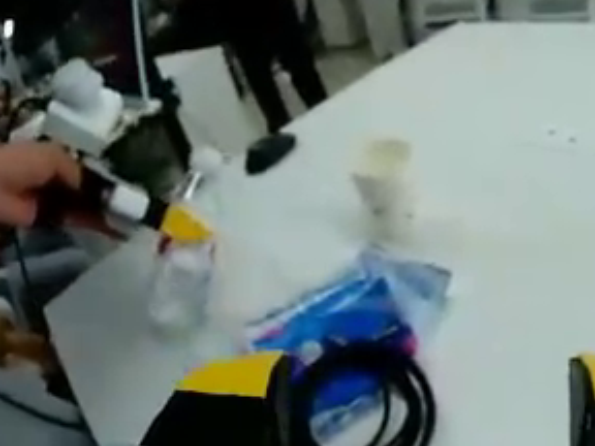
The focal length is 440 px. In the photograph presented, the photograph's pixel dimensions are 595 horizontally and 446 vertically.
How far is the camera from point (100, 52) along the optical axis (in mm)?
751

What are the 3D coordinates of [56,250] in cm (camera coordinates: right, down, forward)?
(-81.8, 12.1, 131.7)

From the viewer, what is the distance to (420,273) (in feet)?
1.152

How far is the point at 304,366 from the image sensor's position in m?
0.328

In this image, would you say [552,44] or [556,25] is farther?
[556,25]

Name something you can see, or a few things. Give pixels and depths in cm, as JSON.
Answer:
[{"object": "coil", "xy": [358, 393], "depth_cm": 30.3}]

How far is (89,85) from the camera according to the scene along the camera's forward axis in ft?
1.131

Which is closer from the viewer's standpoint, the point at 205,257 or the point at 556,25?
the point at 205,257

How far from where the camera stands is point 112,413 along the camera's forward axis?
14.90 inches

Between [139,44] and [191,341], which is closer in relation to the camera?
[191,341]

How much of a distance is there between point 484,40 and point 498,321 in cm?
81.4

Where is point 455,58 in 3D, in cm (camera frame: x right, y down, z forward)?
(32.5, -34.6, 83.3)

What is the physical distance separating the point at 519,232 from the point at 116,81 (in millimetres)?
691

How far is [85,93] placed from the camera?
0.343 m

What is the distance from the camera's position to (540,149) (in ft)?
1.522

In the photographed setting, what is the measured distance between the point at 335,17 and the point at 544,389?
161.79 inches

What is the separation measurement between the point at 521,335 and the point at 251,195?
0.430 meters

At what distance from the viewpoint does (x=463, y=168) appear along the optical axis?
494 millimetres
